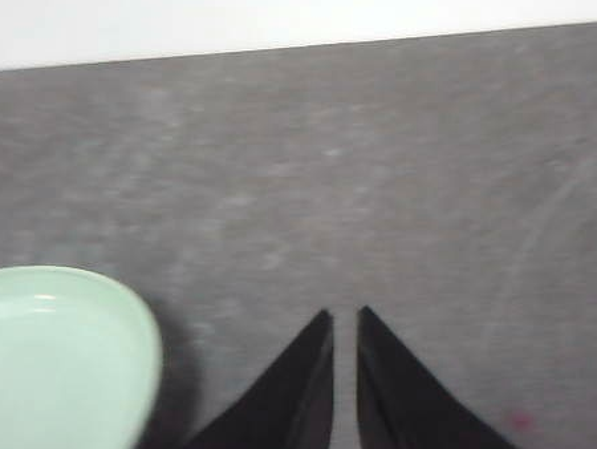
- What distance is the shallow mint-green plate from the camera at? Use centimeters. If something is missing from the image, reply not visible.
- 31.1 cm.
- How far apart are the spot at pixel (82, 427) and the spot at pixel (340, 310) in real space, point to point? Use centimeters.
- 13.1 cm.
